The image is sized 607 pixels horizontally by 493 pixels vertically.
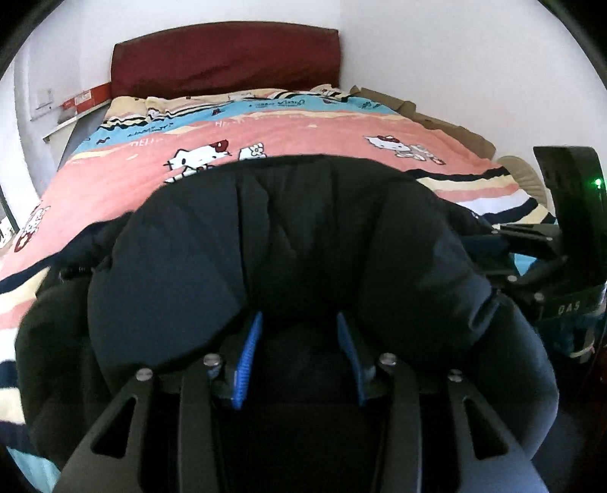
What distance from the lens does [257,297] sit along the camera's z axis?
115mm

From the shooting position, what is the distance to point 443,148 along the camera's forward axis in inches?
26.41

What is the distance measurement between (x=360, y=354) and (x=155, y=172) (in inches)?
17.83

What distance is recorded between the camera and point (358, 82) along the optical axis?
45.26 inches

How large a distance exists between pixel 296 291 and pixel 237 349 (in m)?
0.045

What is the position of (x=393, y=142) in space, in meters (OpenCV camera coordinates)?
(0.290, -0.357, 0.634)

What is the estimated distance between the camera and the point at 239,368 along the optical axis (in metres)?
0.071

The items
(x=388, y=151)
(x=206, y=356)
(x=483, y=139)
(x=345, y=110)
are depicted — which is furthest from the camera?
(x=345, y=110)

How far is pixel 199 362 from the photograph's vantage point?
0.071 meters

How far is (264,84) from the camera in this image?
1.105 metres

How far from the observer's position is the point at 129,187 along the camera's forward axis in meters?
0.319

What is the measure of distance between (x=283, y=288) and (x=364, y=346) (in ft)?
0.164

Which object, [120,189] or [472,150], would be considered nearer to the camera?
[120,189]

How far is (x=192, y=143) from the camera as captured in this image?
483 mm

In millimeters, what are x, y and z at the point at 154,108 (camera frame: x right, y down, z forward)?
(-737, -743, 826)

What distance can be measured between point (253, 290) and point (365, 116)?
0.992 m

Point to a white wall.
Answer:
(455,57)

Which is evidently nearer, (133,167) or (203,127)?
(133,167)
